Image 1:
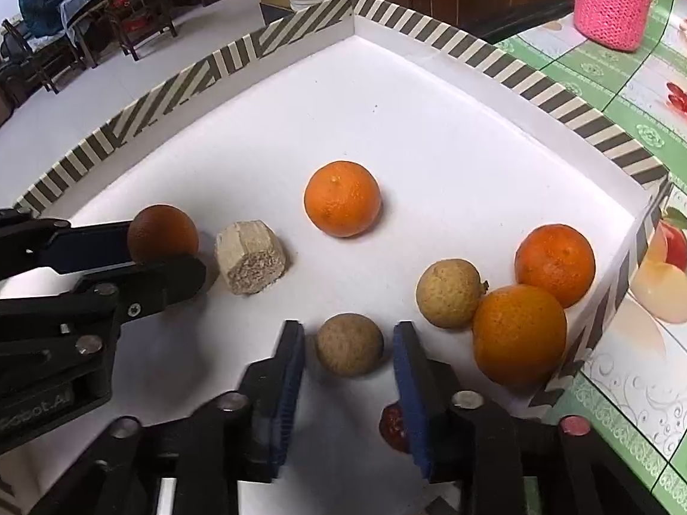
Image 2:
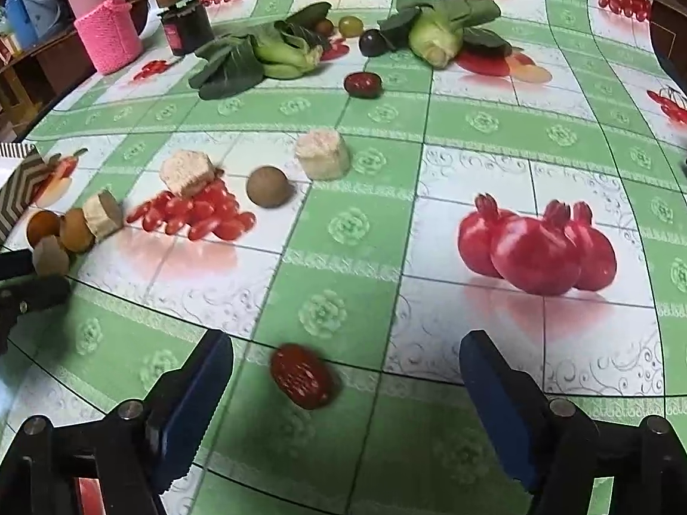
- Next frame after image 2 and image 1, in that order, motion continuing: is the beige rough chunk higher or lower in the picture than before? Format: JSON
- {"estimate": "lower"}
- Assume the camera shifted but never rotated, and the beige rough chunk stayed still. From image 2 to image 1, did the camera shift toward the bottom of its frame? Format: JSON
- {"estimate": "no"}
